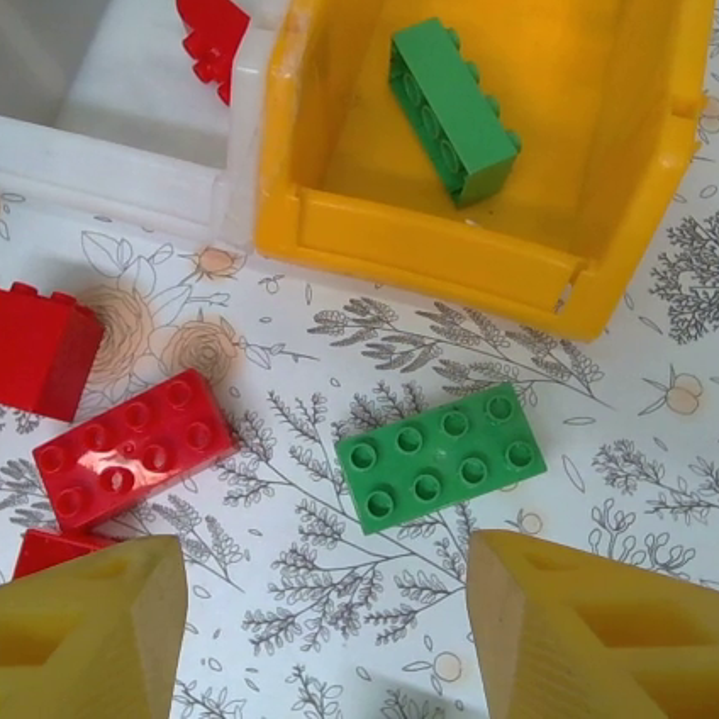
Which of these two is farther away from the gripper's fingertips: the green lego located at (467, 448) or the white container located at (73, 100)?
the white container
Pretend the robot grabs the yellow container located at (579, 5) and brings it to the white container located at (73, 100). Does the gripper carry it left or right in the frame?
left
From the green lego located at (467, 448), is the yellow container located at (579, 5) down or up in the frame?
up
